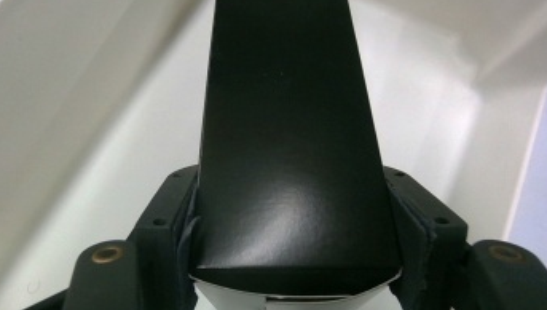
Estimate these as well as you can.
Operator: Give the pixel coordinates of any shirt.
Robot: shirt not visible
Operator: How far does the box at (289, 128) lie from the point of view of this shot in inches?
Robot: ~3.8 inches
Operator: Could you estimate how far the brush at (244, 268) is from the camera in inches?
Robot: no brush in view
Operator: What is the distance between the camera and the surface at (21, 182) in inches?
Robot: ~5.8 inches
